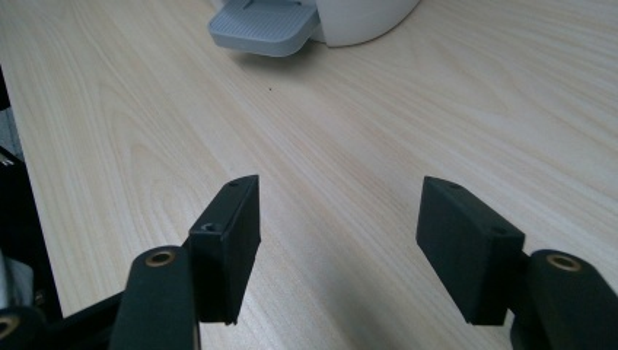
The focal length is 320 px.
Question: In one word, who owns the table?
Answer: Unknown

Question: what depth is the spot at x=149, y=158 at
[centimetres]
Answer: 19.6 cm

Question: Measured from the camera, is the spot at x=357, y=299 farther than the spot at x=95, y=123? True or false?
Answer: false

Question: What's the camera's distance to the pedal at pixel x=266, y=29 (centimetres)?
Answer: 18.6 cm

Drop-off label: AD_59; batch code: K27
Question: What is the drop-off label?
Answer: AD_59

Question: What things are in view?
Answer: Wood-grain table, black gripper jaws, white object with grey ridged part

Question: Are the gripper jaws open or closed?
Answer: The gripper jaws are open.

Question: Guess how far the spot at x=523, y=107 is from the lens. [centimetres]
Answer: 16.2 cm

